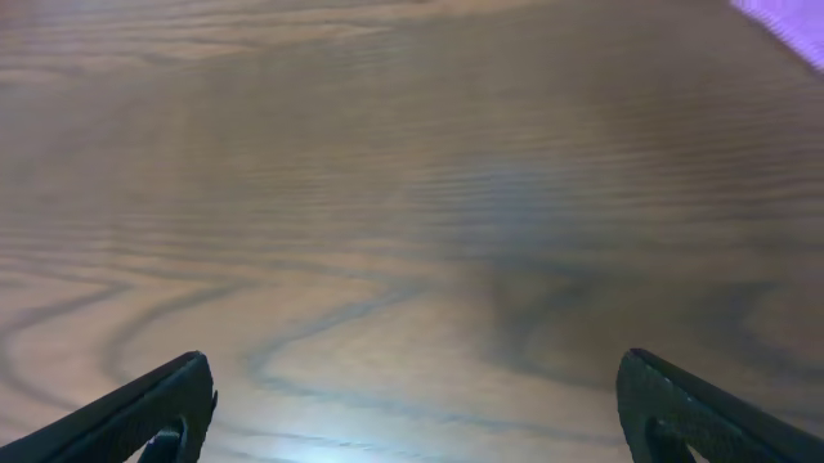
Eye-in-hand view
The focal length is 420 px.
Along the gripper's pointing direction, the purple cloth seen at (x=787, y=23) lies ahead of the fingertips by 17.9 cm.
In my own camera frame, to point at the purple cloth seen at (x=787, y=23) I have to go up.
With respect to the fingers, the purple cloth seen at (x=787, y=23) is located on the right.
